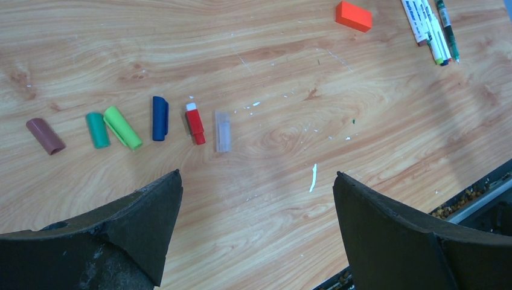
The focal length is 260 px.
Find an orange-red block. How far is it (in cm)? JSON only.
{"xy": [352, 16], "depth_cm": 34.5}
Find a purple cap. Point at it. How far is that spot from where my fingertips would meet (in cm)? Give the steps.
Where the fingertips would meet: at (258, 178), depth ≈ 14.9 cm
Purple cap: at (38, 126), depth ≈ 21.0 cm
Ahead = object depth - fingertip depth = 21.0 - 14.9 = 6.1 cm
Right of the fingertips ≈ -18.0 cm
Down from the fingertips ≈ -3.4 cm
Total distance = √(ahead² + right² + down²) = √(6.1² + (-18.0)² + (-3.4)²) = 19.3 cm
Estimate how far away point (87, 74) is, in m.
0.236
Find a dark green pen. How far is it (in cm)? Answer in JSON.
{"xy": [443, 13], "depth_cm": 42.4}
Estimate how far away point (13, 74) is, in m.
0.217
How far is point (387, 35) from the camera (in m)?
0.381
